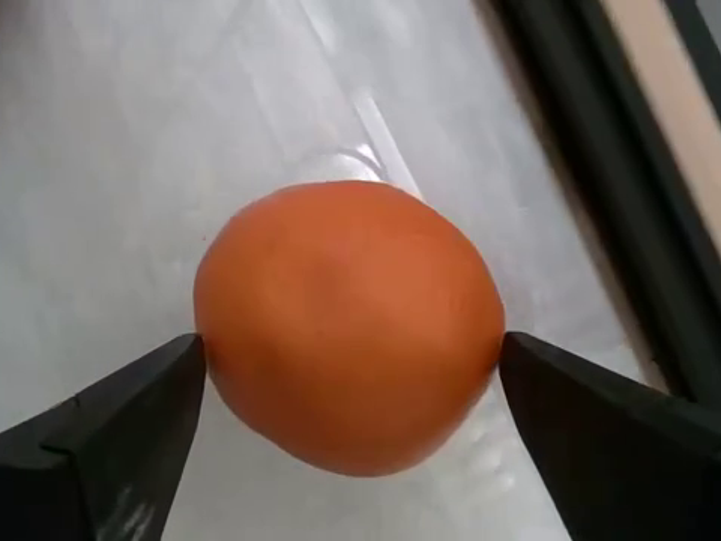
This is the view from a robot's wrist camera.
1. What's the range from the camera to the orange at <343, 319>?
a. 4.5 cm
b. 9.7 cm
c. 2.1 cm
b
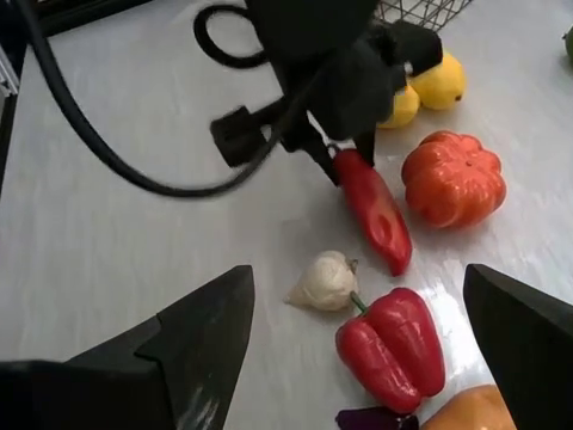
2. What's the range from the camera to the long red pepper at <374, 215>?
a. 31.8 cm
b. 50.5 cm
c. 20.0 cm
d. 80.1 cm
a
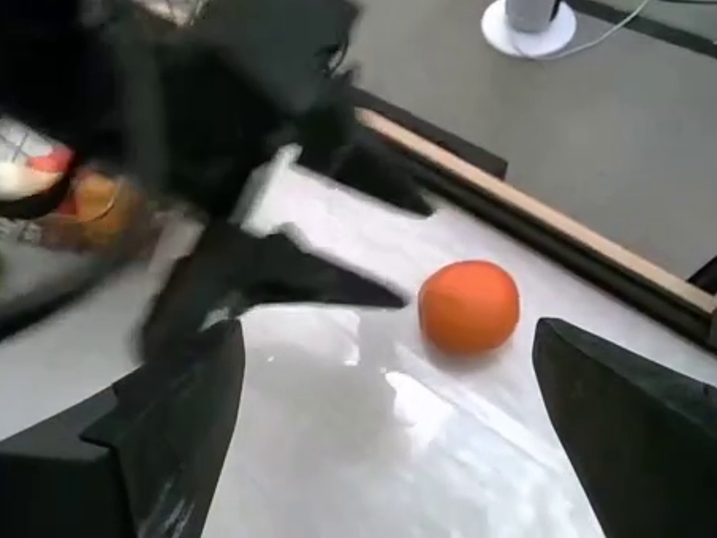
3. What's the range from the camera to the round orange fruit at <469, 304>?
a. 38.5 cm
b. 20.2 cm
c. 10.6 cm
a
